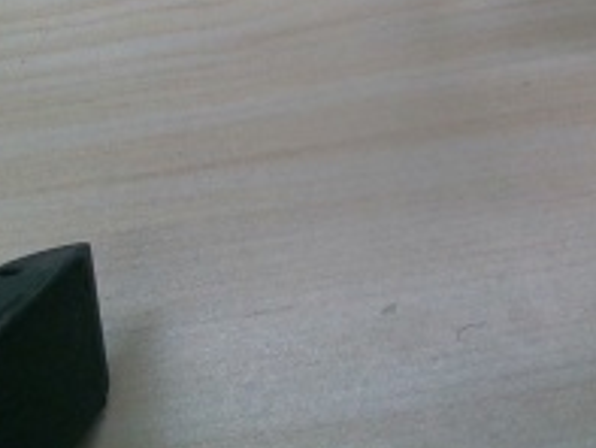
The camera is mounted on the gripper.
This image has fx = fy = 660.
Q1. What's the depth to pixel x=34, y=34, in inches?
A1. 5.3 in

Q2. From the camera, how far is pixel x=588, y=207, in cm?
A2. 11.0 cm

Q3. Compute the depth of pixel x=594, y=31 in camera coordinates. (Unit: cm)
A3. 12.7 cm

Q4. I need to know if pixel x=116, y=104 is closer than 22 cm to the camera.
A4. yep

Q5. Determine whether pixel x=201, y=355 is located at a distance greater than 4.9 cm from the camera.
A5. yep

